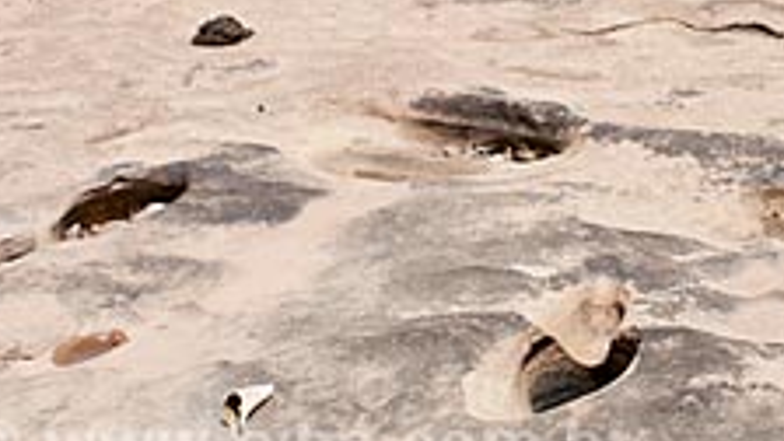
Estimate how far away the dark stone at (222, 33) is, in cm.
421.5
